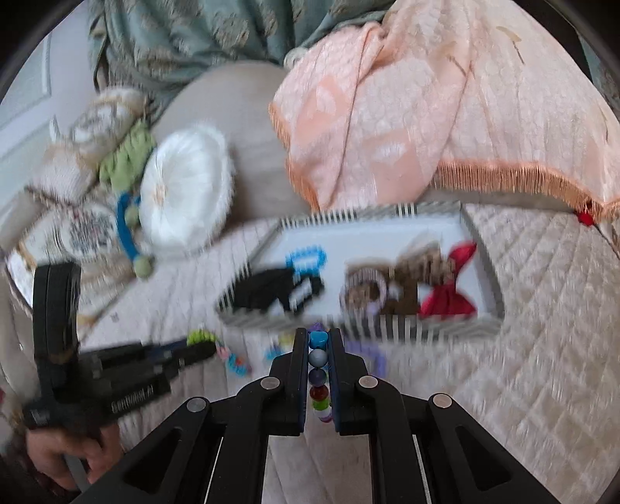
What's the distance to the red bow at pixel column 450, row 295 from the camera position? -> 21.4 centimeters
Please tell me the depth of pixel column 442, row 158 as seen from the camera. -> 33.6 centimeters
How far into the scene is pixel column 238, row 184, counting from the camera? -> 60.2 centimeters
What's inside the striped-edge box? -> A red bow, brown and black fabric accessories, a blue beaded band and a pale ring-shaped band.
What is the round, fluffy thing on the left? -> It looks like a round white cushion with a fluffy edge.
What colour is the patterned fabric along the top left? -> Teal with a beige pattern.
